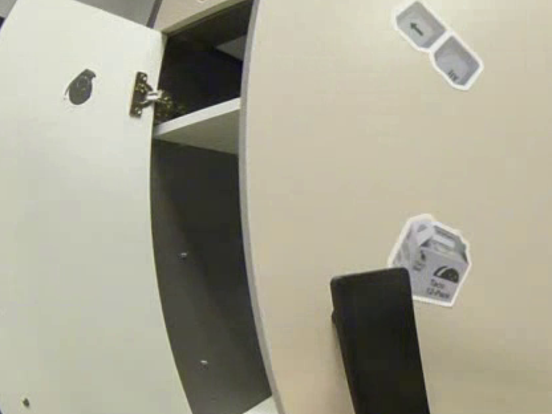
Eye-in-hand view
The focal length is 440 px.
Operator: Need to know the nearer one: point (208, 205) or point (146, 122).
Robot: From the camera's viewpoint, the closer of point (208, 205) and point (146, 122) is point (146, 122).
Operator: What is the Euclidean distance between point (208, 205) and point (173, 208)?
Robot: The straight-line distance between point (208, 205) and point (173, 208) is 7.8 cm.
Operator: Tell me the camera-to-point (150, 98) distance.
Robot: The depth of point (150, 98) is 51.5 cm.
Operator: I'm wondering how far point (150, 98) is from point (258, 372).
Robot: Point (258, 372) and point (150, 98) sit about 47.8 cm from each other.
